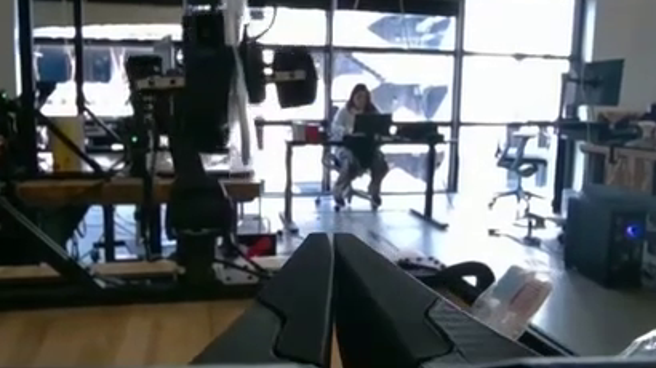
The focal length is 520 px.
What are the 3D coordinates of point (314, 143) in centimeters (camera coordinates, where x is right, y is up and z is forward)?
(-12.0, 34.1, 431.7)

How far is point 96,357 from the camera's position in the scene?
1.744 feet

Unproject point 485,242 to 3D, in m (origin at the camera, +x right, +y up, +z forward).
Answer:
(1.158, -0.429, 3.950)

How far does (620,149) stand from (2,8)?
4133 millimetres

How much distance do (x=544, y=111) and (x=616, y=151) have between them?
1.51 meters

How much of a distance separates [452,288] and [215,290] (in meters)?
0.34

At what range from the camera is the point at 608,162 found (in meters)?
3.68

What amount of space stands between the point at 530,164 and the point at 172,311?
14.115ft

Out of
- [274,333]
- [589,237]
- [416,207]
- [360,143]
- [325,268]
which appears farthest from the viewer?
[416,207]

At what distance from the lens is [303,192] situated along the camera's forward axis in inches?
178.54

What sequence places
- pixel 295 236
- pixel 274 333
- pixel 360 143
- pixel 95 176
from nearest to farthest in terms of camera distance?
1. pixel 274 333
2. pixel 95 176
3. pixel 295 236
4. pixel 360 143

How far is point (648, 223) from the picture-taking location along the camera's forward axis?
322.1 cm

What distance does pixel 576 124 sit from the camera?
3868mm

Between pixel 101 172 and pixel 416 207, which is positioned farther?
pixel 416 207

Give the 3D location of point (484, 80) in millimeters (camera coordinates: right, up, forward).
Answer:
(1422, 951, 4854)

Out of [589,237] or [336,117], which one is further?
[336,117]

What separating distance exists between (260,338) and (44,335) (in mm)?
619

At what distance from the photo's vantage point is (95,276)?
2.202 ft

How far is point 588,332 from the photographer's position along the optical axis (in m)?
2.52

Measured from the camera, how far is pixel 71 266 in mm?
656

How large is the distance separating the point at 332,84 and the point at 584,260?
242.7 cm

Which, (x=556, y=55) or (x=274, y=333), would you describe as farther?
(x=556, y=55)

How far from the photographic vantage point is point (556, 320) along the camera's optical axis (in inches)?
104.21
